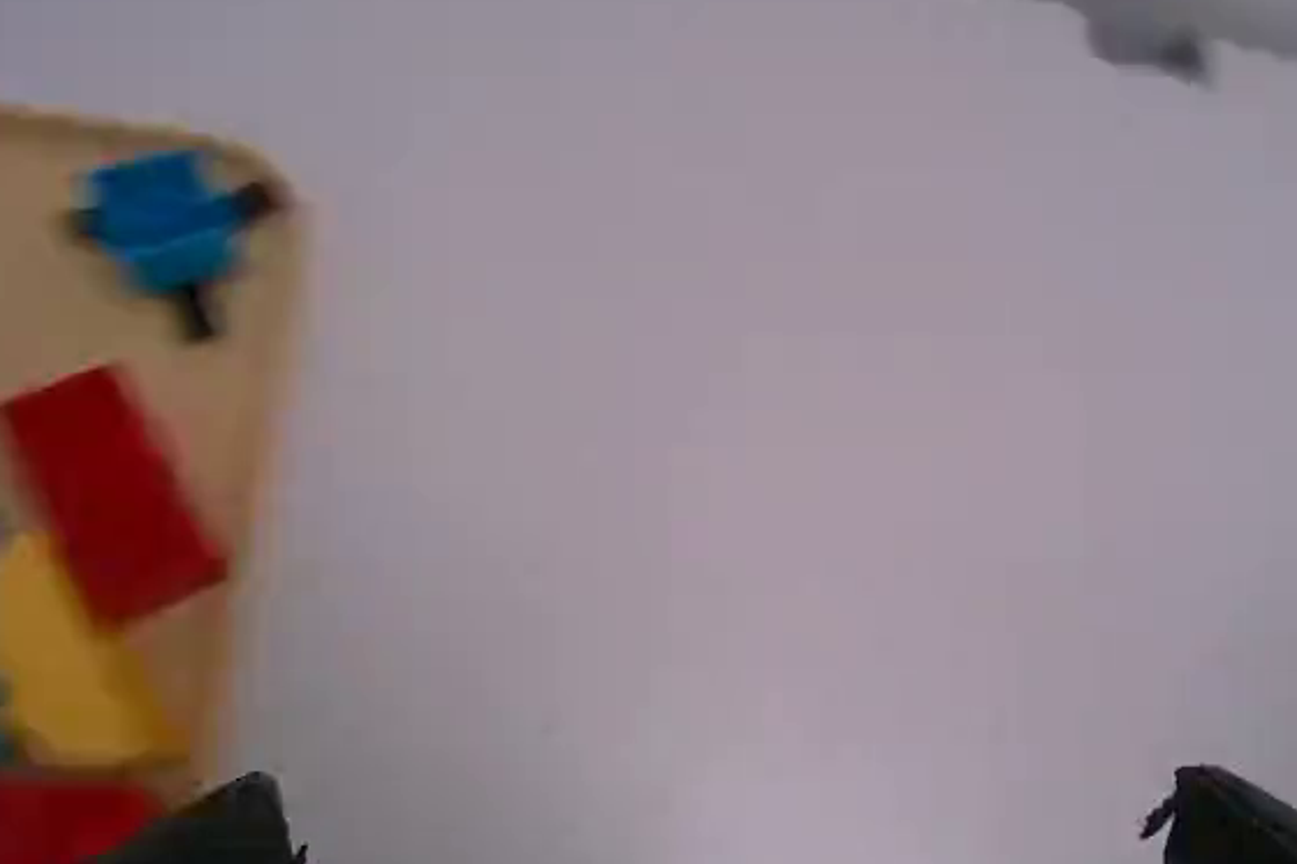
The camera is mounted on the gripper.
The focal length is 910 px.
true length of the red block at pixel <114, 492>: 6.7 centimeters
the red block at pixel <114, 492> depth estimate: 24.0 centimeters
